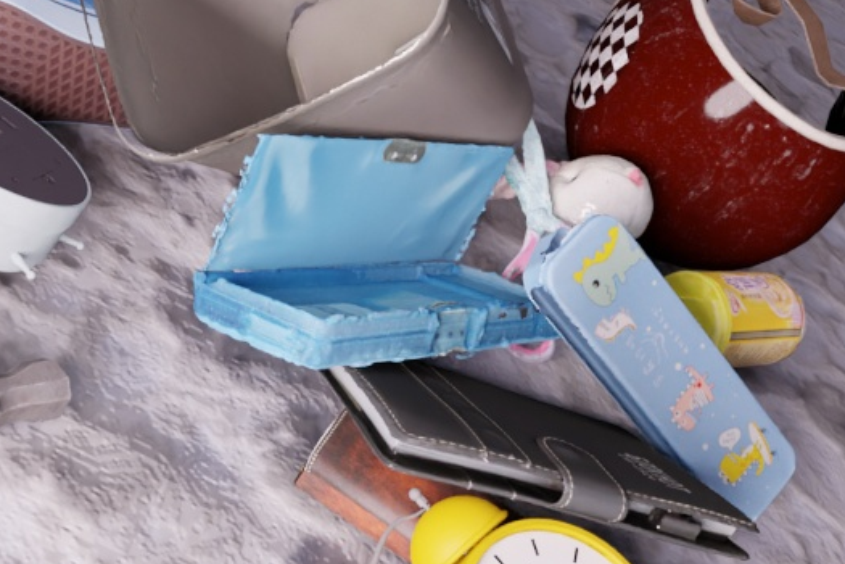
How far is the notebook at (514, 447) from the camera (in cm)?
76.8
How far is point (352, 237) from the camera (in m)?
0.754
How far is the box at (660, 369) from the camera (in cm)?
85.4
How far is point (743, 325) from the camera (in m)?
0.979
